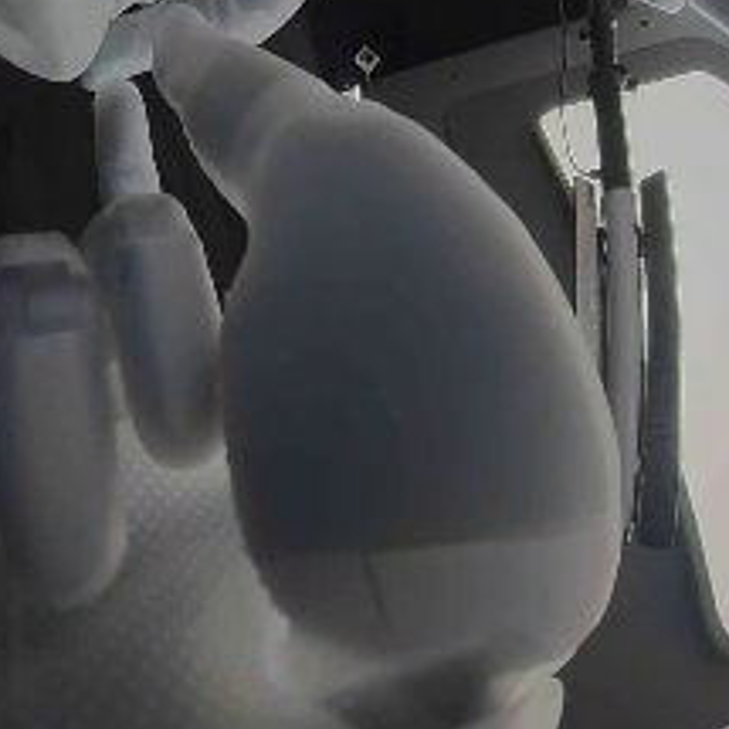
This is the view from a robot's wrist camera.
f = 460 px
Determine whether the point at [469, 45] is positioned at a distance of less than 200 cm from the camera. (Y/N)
N

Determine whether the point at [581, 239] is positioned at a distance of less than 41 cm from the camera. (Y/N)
N

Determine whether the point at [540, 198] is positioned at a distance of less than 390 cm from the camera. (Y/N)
Y

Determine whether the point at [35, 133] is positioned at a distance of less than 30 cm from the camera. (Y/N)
N

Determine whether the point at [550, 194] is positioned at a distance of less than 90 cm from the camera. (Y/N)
N

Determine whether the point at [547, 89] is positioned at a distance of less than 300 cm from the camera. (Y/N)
Y

